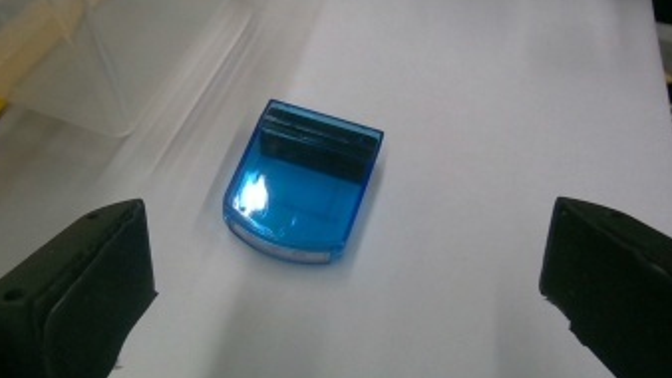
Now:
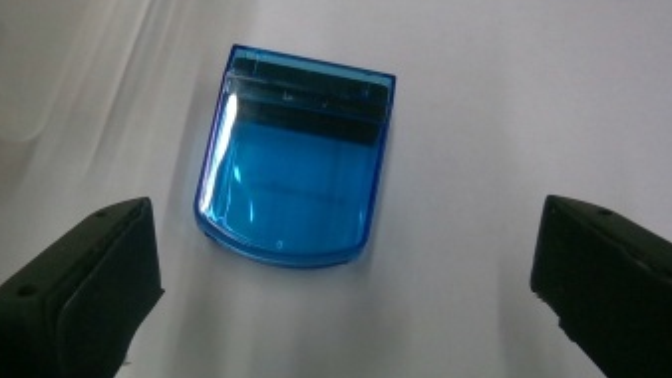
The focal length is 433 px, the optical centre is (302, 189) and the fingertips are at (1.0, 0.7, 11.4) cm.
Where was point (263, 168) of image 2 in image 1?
[277, 185]
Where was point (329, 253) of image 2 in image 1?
[320, 244]
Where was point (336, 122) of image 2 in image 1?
[336, 158]
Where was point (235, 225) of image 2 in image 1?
[252, 219]
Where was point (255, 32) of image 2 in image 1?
[287, 98]
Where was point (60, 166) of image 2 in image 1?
[131, 169]
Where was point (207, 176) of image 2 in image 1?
[236, 184]
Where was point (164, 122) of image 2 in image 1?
[210, 150]
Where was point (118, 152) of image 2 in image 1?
[173, 166]
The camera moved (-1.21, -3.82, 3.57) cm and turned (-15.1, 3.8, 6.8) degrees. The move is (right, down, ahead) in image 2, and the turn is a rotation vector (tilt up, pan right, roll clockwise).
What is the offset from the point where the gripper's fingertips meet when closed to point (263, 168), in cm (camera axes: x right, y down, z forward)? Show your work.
In image 1: (277, 185)
Lens distortion: small
Without the rotation = (277, 185) rotated by (15.1, -3.8, -6.8) degrees = (239, 73)
Parallax in y = 73 − 168 = -95 px
Pixels from centre = 73 − 189 = -116 px
Depth = (focal length × move down − pixels from centre × move ahead) / parallax = (433 × (-3.82) − (-116) × 3.57) / (-95) = (-1654.06 − (-414.12)) / (-95) = -1239.94 / (-95) = 13.1 cm
Right of the camera = (x − centre x) × depth / focal length = (263 − 302) × 13.1 / 433 = -1.2 cm
Down from the camera = (y − centre y) × depth / focal length = (168 − 189) × 13.1 / 433 = -0.6 cm
Offset = (right, down, depth) − fingertips = (-1.2, -0.6, 13.1) − (1.0, 0.7, 11.4) = (-2.2, -1.3, 1.7) cm
Between the fingers? no
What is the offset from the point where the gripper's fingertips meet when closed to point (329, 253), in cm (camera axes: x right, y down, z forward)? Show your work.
In image 1: (320, 244)
Lens distortion: small
Without the rotation = (320, 244) rotated by (15.1, -3.8, -6.8) degrees = (291, 129)
Parallax in y = 129 − 253 = -124 px
Pixels from centre = 129 − 189 = -60 px
Depth = (focal length × move down − pixels from centre × move ahead) / parallax = (433 × (-3.82) − (-60) × 3.57) / (-124) = (-1654.06 − (-214.2)) / (-124) = -1439.86 / (-124) = 11.6 cm
Right of the camera = (x − centre x) × depth / focal length = (329 − 302) × 11.6 / 433 = 0.7 cm
Down from the camera = (y − centre y) × depth / focal length = (253 − 189) × 11.6 / 433 = 1.7 cm
Offset = (right, down, depth) − fingertips = (0.7, 1.7, 11.6) − (1.0, 0.7, 11.4) = (-0.3, 1.0, 0.2) cm
Between the fingers? maybe
